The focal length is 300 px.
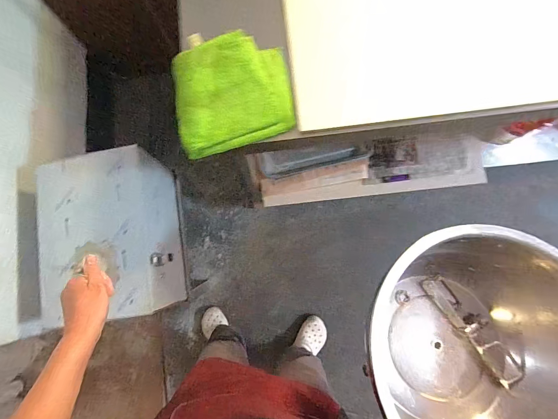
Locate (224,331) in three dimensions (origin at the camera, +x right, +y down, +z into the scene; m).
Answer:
(-0.244, 0.540, 1.282)

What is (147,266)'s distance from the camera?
0.753 m

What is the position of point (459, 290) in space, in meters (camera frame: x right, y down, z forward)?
(0.384, 0.173, 0.659)

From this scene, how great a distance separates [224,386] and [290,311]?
0.817 m

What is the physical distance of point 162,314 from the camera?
1336mm

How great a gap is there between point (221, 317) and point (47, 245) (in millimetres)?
754

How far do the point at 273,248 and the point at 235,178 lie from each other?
37.9cm

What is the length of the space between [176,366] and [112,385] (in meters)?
0.292

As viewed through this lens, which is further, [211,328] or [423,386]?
[211,328]

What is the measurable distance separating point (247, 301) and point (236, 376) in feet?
2.590

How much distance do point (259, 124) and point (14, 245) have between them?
2.763ft

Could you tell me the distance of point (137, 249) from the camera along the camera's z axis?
0.753 m

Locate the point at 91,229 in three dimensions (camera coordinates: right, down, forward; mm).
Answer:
(-518, 56, 777)

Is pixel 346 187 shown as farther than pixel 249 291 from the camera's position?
No

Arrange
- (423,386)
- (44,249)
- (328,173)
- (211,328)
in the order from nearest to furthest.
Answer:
(423,386)
(44,249)
(328,173)
(211,328)

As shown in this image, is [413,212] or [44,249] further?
[413,212]

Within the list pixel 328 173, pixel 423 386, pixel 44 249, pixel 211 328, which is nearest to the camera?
pixel 423 386

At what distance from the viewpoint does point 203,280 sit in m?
1.353

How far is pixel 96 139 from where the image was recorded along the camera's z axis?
1381mm

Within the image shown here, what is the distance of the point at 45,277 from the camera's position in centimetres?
75.4

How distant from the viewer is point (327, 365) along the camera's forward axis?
1247 mm

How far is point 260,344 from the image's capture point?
1315 millimetres

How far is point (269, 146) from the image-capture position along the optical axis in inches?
41.88
